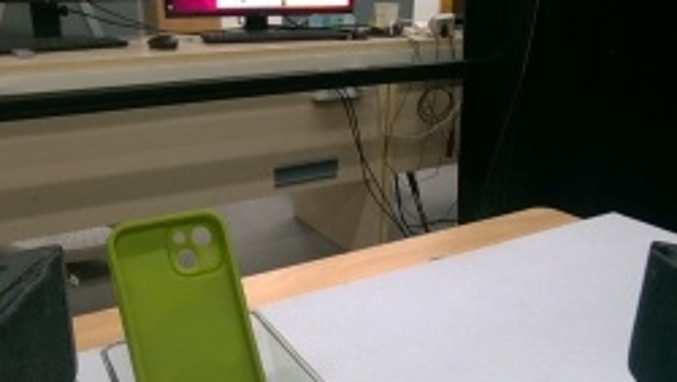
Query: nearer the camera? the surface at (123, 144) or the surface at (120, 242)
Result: the surface at (120, 242)
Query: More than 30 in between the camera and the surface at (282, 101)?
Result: yes
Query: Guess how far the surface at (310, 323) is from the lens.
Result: 19.7 in
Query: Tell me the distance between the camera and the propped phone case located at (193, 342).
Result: 13.7 in
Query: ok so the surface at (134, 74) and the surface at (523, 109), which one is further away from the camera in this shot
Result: the surface at (523, 109)
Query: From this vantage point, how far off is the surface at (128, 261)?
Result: 13.6 in
